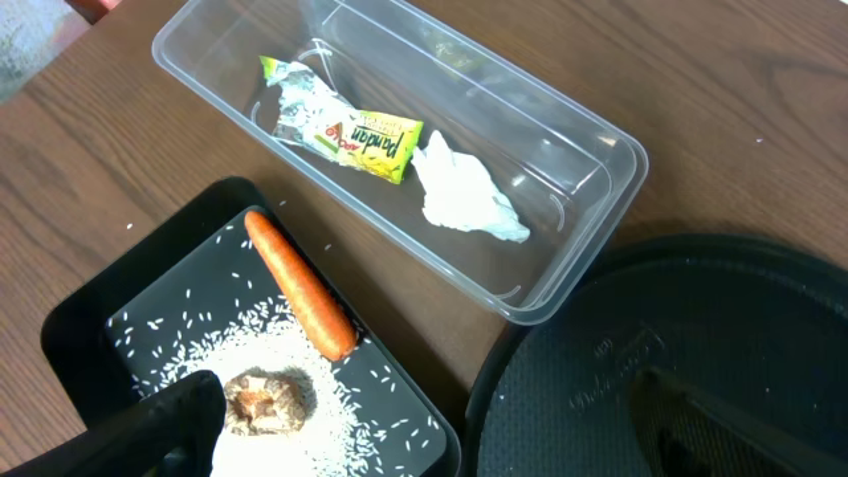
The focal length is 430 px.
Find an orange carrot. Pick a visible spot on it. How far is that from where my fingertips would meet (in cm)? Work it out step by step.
Where the fingertips would meet: pixel (422, 391), depth ≈ 9.5 cm
Orange carrot: pixel (322, 318), depth ≈ 30.6 cm
Forward = object depth − fingertip depth = 30.6 − 9.5 = 21.1 cm
Right of the fingertips ≈ -7.3 cm
Down from the fingertips ≈ 2.3 cm
Total distance = √(forward² + right² + down²) = √(21.1² + (-7.3)² + 2.3²) = 22.4 cm
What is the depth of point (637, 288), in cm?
31.5
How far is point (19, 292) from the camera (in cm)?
35.5
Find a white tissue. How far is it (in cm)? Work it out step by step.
Pixel: (467, 206)
Edges: (431, 222), (490, 177)
Apparent span = √((490 − 431)² + (222 − 177)²) = 74 px
Real span ≈ 5.6 cm
Distance from the camera = focal length × real span ÷ apparent span = 430 × 5.6 ÷ 74 = 32.5 cm
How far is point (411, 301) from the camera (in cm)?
33.0
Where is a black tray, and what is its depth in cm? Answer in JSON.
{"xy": [180, 257], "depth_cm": 34.5}
